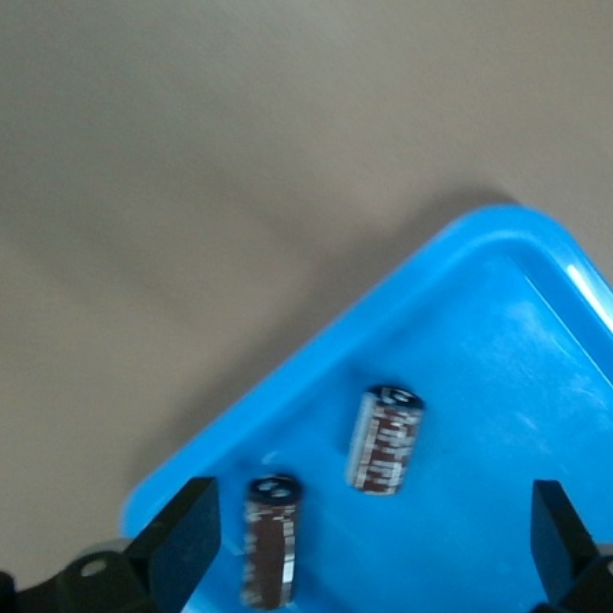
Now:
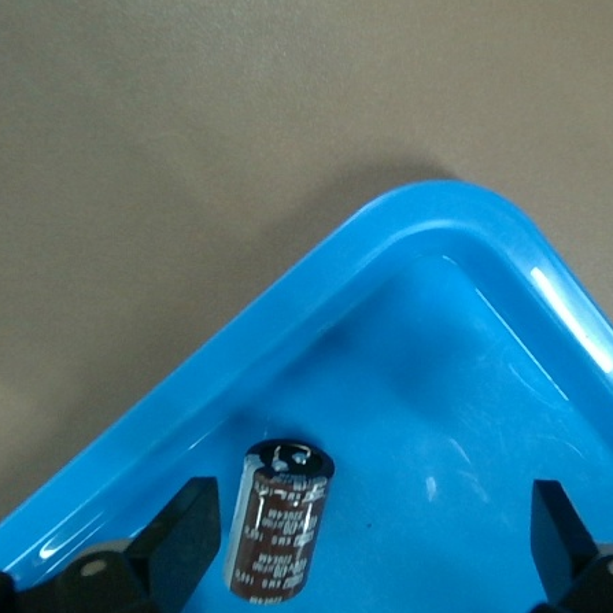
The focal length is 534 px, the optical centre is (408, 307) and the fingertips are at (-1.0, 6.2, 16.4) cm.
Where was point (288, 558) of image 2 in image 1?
[393, 464]
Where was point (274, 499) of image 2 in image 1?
[386, 421]
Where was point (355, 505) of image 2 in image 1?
[436, 436]
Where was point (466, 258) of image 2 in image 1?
[522, 258]
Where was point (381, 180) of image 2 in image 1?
[463, 202]
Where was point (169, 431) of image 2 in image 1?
[308, 379]
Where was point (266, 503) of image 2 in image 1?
[380, 424]
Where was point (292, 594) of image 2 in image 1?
[395, 490]
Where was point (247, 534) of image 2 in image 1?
[367, 445]
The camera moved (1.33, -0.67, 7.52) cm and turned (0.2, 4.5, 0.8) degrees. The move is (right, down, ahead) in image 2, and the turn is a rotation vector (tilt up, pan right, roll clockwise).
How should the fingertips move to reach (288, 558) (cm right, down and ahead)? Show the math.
Same point in image 1: (393, 464)
Lens distortion: small
Without the rotation = (393, 464) rotated by (-0.2, -4.5, -0.8) degrees = (353, 467)
Disparity in y = 467 − 558 = -91 px
Pixels from centre = 467 − 307 = 160 px
Depth = (focal length × move down − pixels from centre × move ahead) / disparity = (534 × (-0.67) − 160 × 7.52) / (-91) = (-357.78 − 1203.2) / (-91) = -1560.98 / (-91) = 17.2 cm
Right of the camera = (x − centre x) × depth / focal length = (288 − 408) × 17.2 / 534 = -3.9 cm
Down from the camera = (y − centre y) × depth / focal length = (558 − 307) × 17.2 / 534 = 8.1 cm
Offset = (right, down, depth) − fingertips = (-3.9, 8.1, 17.2) − (-1.0, 6.2, 16.4) = (-2.9, 1.9, 0.8) cm
Would closing now pinch that exact spot? no
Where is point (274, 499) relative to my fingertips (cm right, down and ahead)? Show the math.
Same point in image 1: (386, 421)
Lens distortion: small
Without the rotation = (386, 421) rotated by (-0.2, -4.5, -0.8) degrees = (345, 424)
Disparity in y = 424 − 499 = -75 px
Pixels from centre = 424 − 307 = 117 px
Depth = (focal length × move down − pixels from centre × move ahead) / disparity = (534 × (-0.67) − 117 × 7.52) / (-75) = (-357.78 − 879.84) / (-75) = -1237.62 / (-75) = 16.5 cm
Right of the camera = (x − centre x) × depth / focal length = (274 − 408) × 16.5 / 534 = -4.1 cm
Down from the camera = (y − centre y) × depth / focal length = (499 − 307) × 16.5 / 534 = 5.9 cm
Offset = (right, down, depth) − fingertips = (-4.1, 5.9, 16.5) − (-1.0, 6.2, 16.4) = (-3.1, -0.3, 0.1) cm
Would closing now pinch that exact spot? maybe
